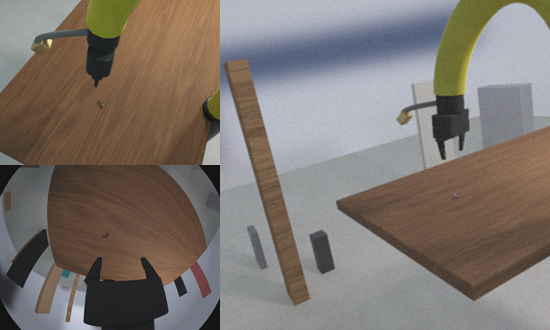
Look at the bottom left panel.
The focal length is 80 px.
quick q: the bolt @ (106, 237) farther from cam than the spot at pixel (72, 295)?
no
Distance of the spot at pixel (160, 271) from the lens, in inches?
14.8 in
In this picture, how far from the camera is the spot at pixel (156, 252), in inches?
10.6 in
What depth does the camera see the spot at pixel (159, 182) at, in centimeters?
11.3 cm
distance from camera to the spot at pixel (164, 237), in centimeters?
22.1 cm
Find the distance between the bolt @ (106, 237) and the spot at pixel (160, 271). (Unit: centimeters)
40.3 cm
